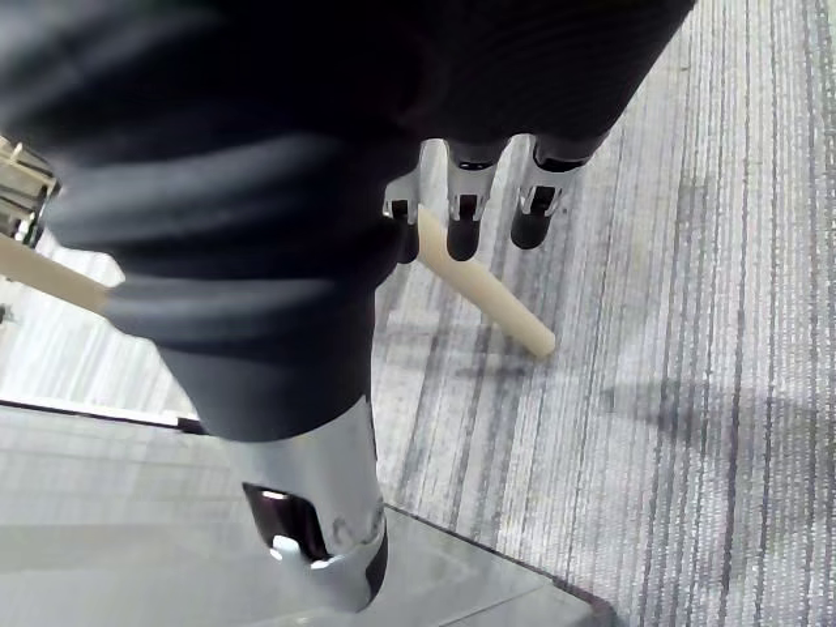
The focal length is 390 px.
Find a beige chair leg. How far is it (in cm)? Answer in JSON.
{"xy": [468, 277], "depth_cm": 25.8}
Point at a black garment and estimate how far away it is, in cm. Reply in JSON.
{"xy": [225, 140], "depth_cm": 4.0}
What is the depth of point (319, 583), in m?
0.065
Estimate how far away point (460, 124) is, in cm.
7.4
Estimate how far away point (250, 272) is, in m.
0.045
